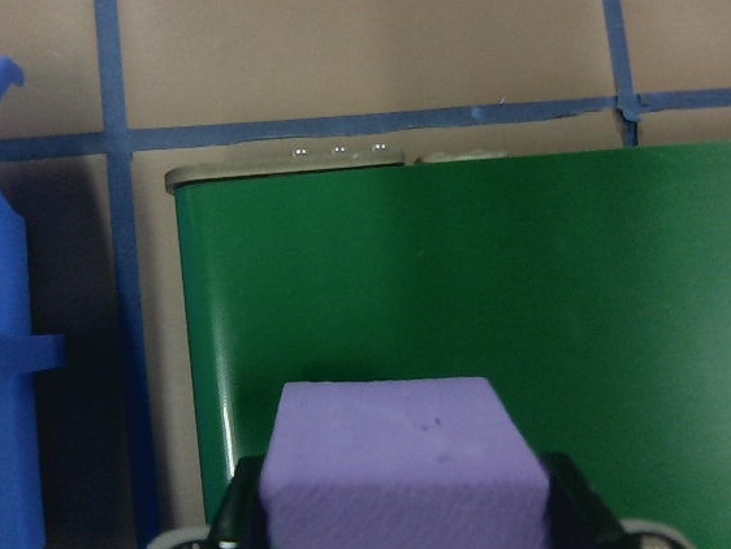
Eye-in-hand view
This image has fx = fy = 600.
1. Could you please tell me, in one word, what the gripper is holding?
Block
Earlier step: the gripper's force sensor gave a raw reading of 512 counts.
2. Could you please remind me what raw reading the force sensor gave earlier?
512 counts
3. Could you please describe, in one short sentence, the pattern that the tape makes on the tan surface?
Strips of blue tape cross one another to form a grid.
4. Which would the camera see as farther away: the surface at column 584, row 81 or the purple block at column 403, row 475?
surface at column 584, row 81
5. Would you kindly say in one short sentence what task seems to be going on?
The gripper seems to be moving a purple block over a green surface.
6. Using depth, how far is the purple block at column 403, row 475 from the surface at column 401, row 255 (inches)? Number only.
3.5
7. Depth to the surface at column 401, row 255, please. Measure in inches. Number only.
8.1
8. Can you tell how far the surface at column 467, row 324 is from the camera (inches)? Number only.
8.2
